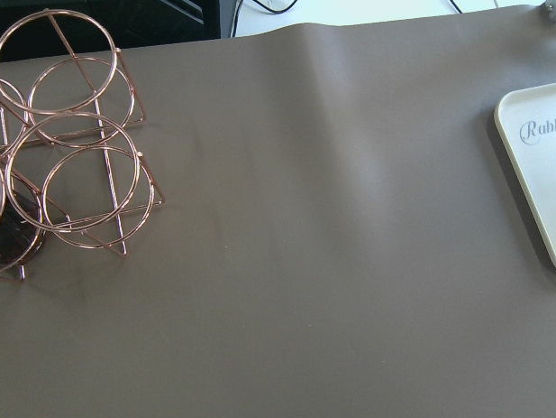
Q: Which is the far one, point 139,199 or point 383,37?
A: Between point 383,37 and point 139,199, the one that lies farther from the camera is point 383,37.
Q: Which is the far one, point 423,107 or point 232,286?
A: Between point 232,286 and point 423,107, the one that lies farther from the camera is point 423,107.
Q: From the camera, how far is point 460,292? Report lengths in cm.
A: The distance from the camera to point 460,292 is 41.6 centimeters.
